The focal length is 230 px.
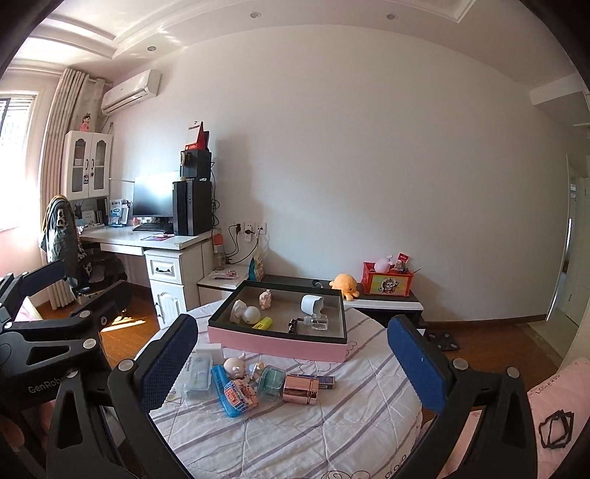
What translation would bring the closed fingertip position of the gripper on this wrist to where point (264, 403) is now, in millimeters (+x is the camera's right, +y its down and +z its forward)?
(-43, 204, 173)

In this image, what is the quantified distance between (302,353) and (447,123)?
1942 mm

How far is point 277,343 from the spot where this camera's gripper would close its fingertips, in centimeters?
32.1

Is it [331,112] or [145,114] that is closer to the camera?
[331,112]

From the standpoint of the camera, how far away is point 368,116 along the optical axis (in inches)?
54.57

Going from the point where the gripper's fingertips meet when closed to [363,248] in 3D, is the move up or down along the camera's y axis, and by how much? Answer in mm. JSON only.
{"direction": "up", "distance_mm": 68}

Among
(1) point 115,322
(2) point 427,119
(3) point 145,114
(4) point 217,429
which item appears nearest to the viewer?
(4) point 217,429

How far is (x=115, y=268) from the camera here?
1.55 meters

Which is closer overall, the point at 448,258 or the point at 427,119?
the point at 427,119

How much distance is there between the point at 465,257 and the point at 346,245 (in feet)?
3.46

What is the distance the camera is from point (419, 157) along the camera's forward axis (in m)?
1.39

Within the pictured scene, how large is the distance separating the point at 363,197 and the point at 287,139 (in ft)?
2.25

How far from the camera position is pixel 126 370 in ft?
0.19

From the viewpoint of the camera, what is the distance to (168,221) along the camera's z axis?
1690 millimetres

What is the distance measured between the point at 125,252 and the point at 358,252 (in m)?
1.68

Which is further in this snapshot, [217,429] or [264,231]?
[264,231]

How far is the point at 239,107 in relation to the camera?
1495 millimetres

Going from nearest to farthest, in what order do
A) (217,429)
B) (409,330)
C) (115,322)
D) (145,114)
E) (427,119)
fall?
1. (409,330)
2. (217,429)
3. (427,119)
4. (115,322)
5. (145,114)

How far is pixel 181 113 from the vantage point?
5.126 ft

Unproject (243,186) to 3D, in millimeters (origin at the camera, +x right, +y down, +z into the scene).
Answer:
(-356, -495, 1628)

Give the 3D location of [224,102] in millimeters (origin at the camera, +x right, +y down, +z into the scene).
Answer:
(-540, -1222, 1499)

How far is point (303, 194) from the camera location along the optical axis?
1584mm

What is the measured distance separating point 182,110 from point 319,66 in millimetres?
1218

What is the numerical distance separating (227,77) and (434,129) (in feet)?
5.67

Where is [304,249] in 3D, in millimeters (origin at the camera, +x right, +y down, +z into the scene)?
(96, -24, 1667)

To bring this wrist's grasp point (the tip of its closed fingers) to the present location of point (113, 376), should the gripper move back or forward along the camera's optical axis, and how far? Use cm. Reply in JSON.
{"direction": "back", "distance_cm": 7.6}

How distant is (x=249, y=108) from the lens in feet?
4.88
